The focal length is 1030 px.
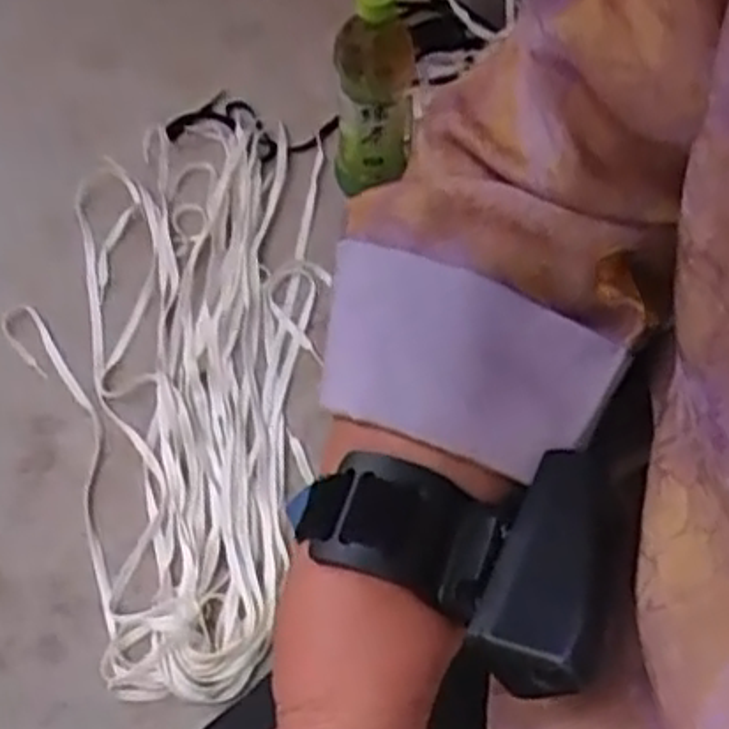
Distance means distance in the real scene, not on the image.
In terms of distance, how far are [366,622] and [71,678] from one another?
0.558 metres

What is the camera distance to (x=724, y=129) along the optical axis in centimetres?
22.0

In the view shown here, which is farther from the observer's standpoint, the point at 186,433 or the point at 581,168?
the point at 186,433

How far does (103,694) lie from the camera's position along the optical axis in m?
0.758

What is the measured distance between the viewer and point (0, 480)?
865mm

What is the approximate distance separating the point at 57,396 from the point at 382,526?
675 mm

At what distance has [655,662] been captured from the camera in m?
0.275

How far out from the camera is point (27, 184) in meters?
1.079

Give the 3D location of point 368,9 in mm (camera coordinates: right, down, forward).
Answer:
(4, -289, 863)

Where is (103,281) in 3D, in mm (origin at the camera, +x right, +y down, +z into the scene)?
(-243, -77, 993)

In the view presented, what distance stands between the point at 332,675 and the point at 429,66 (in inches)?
35.66

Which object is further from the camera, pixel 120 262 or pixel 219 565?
pixel 120 262

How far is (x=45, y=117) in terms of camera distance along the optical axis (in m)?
1.069

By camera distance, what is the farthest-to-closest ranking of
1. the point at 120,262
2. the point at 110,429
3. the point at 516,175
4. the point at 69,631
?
the point at 120,262 → the point at 110,429 → the point at 69,631 → the point at 516,175

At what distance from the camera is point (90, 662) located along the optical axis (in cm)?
77.7

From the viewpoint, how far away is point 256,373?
930 millimetres

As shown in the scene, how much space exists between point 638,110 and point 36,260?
30.52 inches

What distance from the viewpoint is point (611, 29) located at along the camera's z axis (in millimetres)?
279

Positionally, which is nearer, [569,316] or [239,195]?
[569,316]

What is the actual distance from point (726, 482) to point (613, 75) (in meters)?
0.112

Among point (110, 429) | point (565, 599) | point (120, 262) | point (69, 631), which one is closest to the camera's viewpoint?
point (565, 599)

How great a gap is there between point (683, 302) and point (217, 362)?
0.709m

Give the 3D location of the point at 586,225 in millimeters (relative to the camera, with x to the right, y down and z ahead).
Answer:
(67, -42, 310)
